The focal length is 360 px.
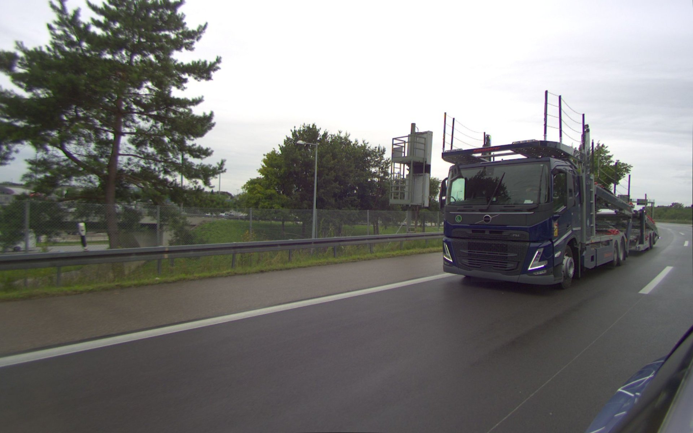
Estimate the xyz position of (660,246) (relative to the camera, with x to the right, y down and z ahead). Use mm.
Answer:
(16065, 1642, 18084)

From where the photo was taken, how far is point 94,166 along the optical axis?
10690 millimetres

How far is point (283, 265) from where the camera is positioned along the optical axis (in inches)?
413

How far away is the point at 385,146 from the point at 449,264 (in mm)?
40371

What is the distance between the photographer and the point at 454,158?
8782 millimetres

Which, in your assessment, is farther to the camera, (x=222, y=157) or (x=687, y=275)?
(x=222, y=157)

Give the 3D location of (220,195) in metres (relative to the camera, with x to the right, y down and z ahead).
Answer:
(-4.80, -0.66, 14.16)

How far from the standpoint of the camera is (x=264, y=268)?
9.99 m

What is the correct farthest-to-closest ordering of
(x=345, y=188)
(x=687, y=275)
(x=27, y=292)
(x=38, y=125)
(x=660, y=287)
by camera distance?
(x=345, y=188), (x=38, y=125), (x=687, y=275), (x=660, y=287), (x=27, y=292)

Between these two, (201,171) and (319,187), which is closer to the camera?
(201,171)

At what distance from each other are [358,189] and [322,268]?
36.2 m

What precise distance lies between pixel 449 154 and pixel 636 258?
933cm

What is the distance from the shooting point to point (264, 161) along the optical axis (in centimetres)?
3881

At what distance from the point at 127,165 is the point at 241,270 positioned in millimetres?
6591

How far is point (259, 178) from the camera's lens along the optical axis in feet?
128

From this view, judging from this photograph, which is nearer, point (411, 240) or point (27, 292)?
point (27, 292)

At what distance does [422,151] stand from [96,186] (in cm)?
1431

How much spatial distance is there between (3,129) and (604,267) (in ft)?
59.0

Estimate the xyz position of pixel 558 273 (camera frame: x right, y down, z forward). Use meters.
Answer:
(4.34, 1.18, 7.17)

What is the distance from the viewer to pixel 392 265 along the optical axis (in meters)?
10.9

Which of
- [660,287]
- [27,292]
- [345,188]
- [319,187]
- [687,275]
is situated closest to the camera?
[27,292]

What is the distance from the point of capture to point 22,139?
1034cm

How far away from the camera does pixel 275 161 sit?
3845cm
